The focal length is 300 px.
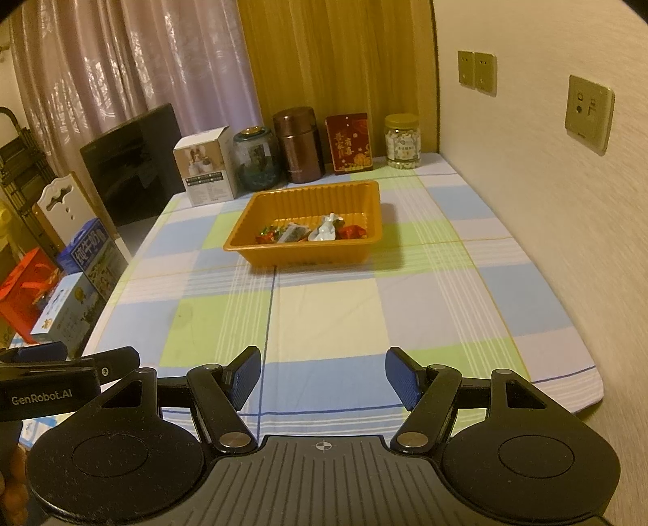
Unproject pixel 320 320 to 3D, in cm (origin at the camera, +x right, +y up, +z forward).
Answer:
(-0.6, -6.1, 44.5)

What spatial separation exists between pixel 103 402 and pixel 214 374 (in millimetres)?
39

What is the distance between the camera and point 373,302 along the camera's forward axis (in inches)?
17.92

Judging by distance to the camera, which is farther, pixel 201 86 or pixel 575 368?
pixel 201 86

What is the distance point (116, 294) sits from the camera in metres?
0.56

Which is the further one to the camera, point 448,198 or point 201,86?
point 201,86

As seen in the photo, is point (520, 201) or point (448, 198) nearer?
point (520, 201)

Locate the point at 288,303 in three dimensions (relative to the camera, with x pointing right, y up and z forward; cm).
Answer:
(-5.7, -3.8, 48.0)

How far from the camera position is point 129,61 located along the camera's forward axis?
1.10 meters

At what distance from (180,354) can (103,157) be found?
893mm

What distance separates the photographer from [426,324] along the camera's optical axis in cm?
40.8

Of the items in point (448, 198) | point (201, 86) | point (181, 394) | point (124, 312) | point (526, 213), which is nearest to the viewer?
point (181, 394)

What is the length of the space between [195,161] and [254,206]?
9.95 inches

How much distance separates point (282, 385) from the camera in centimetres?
37.3

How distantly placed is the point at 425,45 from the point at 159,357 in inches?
37.74

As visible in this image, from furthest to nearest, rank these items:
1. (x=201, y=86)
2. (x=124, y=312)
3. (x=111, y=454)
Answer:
(x=201, y=86) > (x=124, y=312) > (x=111, y=454)

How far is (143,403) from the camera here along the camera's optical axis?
0.06m

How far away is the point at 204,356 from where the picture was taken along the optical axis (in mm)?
422

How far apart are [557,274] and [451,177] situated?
416 millimetres

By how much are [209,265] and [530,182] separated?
63.4cm

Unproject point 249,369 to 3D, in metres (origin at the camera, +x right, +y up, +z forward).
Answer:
(-0.028, -0.034, 0.109)

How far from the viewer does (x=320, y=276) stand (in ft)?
1.69

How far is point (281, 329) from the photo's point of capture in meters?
0.44
